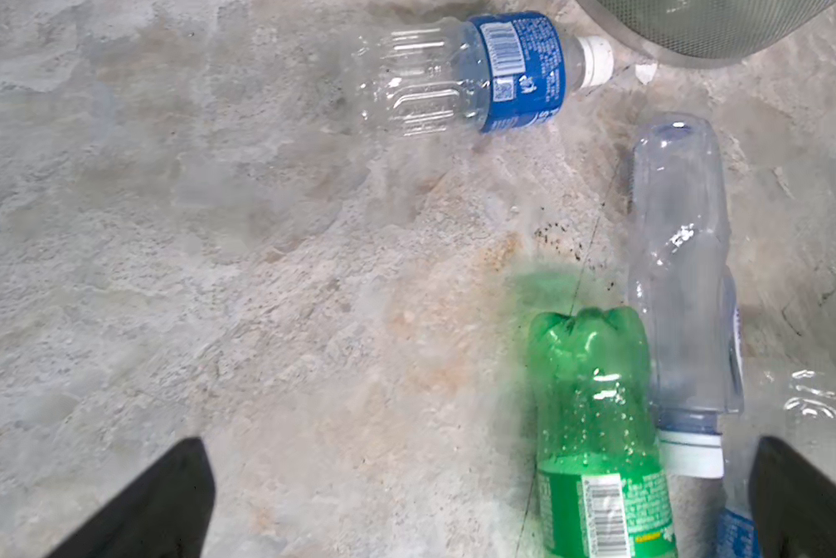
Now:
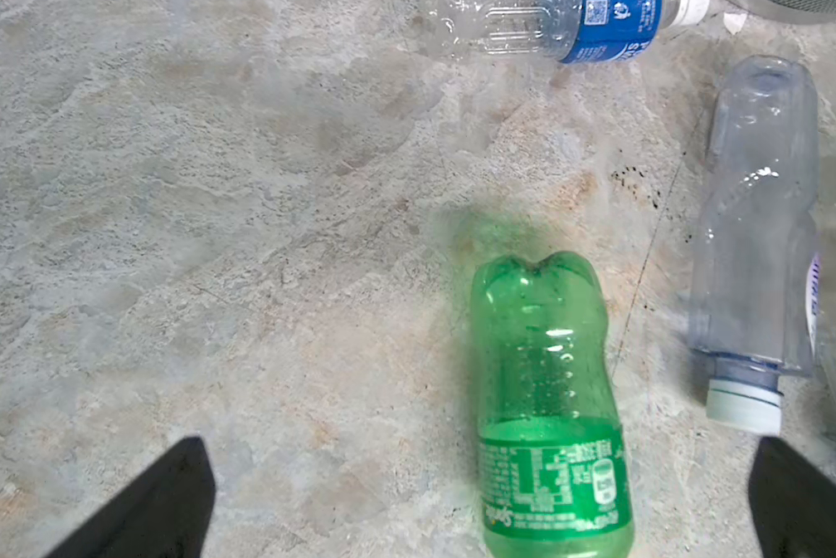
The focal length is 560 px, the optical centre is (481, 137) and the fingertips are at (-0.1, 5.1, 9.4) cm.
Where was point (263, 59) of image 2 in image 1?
[190, 155]
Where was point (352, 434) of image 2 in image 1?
[292, 517]
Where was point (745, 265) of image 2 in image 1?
[676, 317]
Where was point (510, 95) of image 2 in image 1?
[434, 165]
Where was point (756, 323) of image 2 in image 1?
[691, 371]
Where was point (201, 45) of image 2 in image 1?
[129, 147]
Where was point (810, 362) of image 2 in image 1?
[742, 405]
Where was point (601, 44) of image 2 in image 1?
[512, 116]
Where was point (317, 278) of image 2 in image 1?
[252, 367]
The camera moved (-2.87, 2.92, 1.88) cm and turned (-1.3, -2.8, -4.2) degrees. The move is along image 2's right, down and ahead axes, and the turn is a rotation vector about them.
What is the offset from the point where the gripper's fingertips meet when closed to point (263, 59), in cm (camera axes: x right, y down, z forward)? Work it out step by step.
Same point in image 1: (190, 155)
Lens distortion: small, but non-square pixels can throw off triangulation
Depth by eye ~ 29.3 cm
Right of the camera ~ -11.4 cm
Down from the camera ~ -3.8 cm
From the fingertips = (right, down, depth) - fingertips = (-11.4, -3.8, 29.3) - (-0.1, 5.1, 9.4) = (-11.3, -8.9, 19.9) cm
Is that point where the fingertips would close? no
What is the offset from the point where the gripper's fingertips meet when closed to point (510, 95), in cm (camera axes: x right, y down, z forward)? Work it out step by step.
Same point in image 1: (434, 165)
Lens distortion: small, but non-square pixels can throw off triangulation
Depth by eye ~ 32.1 cm
Right of the camera = (x - centre x) * depth / focal length = (510 - 481) * 32.1 / 560 = 1.7 cm
Down from the camera = (y - centre y) * depth / focal length = (95 - 137) * 32.1 / 560 = -2.4 cm
From the fingertips = (right, down, depth) - fingertips = (1.7, -2.4, 32.1) - (-0.1, 5.1, 9.4) = (1.8, -7.5, 22.7) cm
Is that point where the fingertips would close? no
